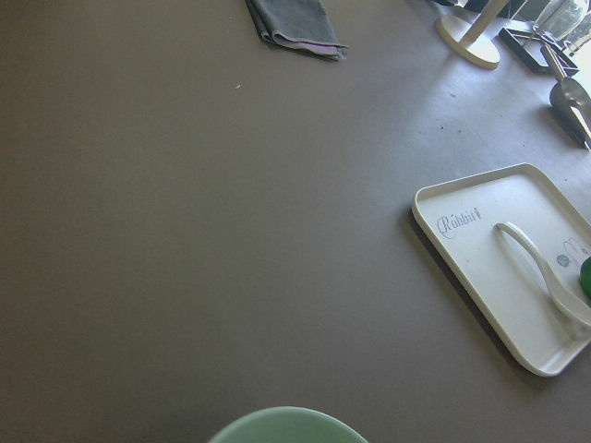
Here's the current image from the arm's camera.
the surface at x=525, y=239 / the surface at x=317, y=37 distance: 37.3 cm.
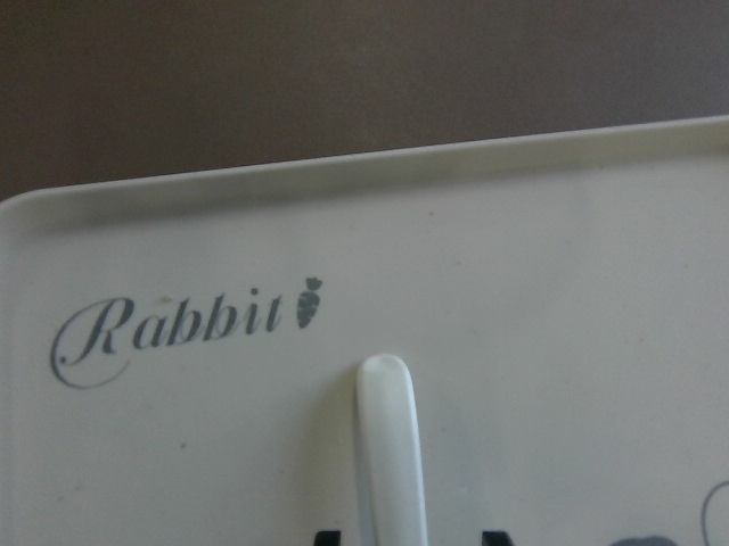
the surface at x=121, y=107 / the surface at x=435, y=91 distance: 11.5 cm.
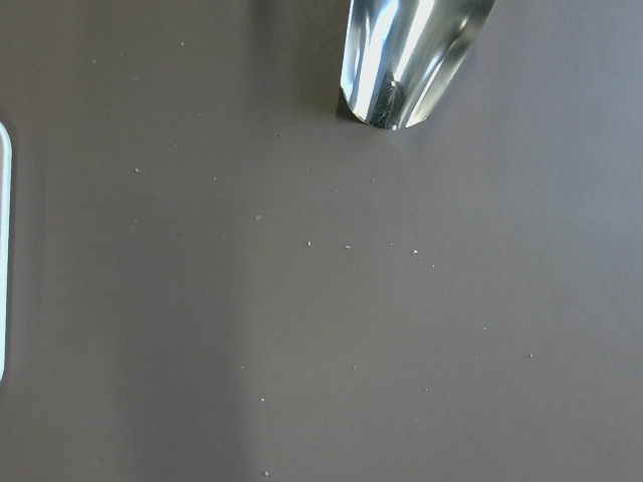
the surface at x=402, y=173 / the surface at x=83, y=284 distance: 25.0 cm.
